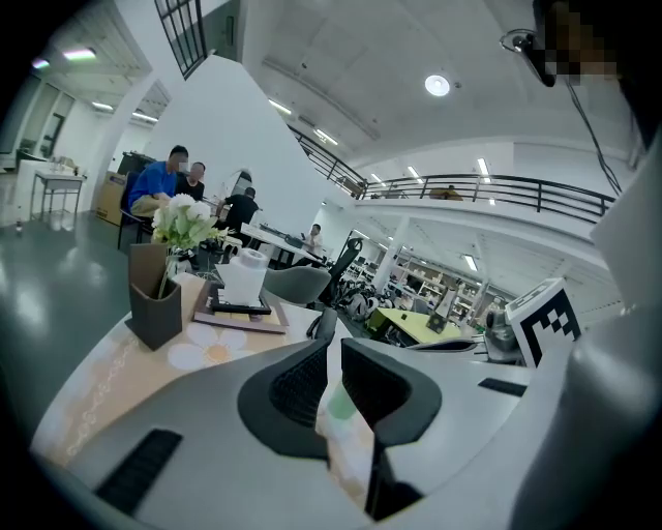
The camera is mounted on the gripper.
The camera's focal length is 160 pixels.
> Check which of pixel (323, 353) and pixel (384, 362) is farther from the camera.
Pixel (323, 353)
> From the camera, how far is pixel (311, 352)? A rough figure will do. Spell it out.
Eight centimetres
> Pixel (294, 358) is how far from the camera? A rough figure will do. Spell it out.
Eight centimetres
